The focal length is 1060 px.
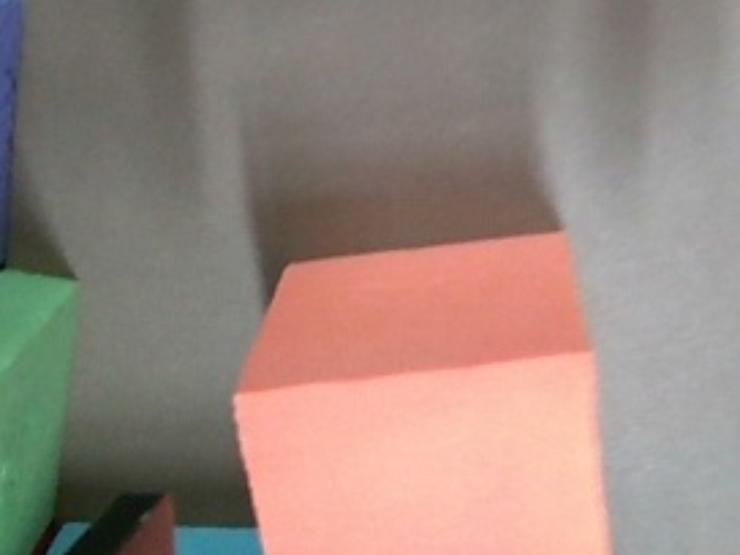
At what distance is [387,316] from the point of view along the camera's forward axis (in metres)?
0.19

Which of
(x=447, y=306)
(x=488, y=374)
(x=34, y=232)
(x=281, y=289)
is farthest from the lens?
(x=34, y=232)

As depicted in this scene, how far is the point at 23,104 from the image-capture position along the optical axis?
22.7 cm

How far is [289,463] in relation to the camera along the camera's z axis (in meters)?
0.17

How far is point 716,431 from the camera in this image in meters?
0.24

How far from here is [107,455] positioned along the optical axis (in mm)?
258

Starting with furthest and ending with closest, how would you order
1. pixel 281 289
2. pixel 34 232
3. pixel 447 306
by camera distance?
pixel 34 232 > pixel 281 289 > pixel 447 306

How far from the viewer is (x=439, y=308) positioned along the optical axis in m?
0.19

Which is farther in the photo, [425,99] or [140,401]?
[140,401]

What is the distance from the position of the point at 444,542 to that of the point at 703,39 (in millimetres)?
114

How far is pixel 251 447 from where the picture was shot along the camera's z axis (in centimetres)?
17.0

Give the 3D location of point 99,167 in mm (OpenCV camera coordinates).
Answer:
(-55, -24, 231)

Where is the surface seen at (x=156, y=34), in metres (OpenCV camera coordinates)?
(-0.043, -0.049, 0.219)

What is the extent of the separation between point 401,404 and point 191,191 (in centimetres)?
8.6

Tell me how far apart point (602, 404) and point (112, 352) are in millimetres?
110

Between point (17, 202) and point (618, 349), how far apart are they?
0.13 meters

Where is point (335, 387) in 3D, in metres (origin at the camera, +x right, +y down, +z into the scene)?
(-0.005, 0.016, 0.166)

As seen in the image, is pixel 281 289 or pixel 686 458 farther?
pixel 686 458

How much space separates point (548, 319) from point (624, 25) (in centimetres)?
7.1

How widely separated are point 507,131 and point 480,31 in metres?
0.02

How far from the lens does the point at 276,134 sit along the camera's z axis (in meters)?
0.23

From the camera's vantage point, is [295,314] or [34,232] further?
[34,232]

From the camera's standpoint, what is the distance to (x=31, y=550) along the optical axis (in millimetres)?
251
